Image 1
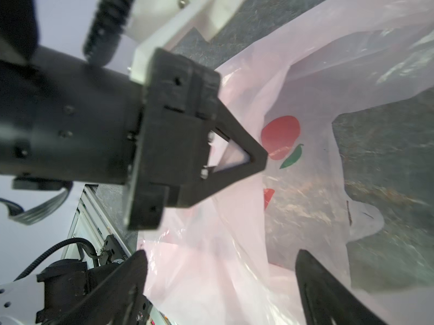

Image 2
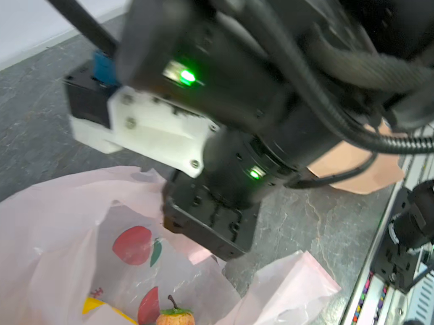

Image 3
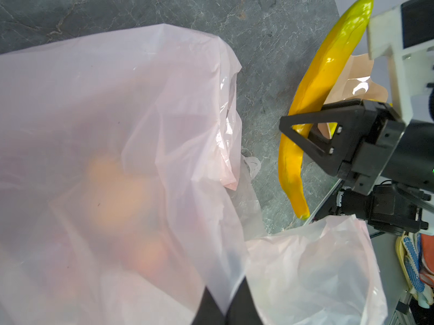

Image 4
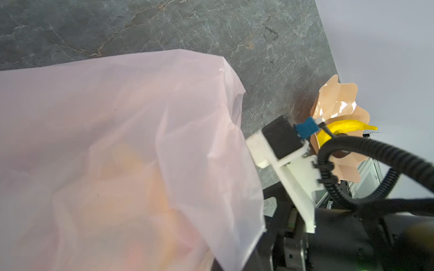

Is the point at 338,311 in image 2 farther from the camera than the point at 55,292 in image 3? yes
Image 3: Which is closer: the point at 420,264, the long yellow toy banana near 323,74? the long yellow toy banana near 323,74
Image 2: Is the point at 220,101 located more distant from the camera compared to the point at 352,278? no
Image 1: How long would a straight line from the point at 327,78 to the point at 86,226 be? 64.2 centimetres
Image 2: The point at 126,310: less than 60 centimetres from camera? yes
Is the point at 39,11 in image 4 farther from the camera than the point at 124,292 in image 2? no
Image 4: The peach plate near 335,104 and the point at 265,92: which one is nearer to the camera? the point at 265,92
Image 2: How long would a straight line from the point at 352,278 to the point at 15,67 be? 69.2 centimetres
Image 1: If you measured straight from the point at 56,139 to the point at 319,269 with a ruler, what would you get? 11.6 centimetres
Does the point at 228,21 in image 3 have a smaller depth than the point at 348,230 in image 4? no
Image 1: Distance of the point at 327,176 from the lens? 20.8 centimetres
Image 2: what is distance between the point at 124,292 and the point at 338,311 30.9 centimetres
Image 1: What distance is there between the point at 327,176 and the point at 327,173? 0.3 centimetres
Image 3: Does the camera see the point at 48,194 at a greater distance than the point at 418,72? yes
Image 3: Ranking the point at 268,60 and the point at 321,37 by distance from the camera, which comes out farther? the point at 321,37
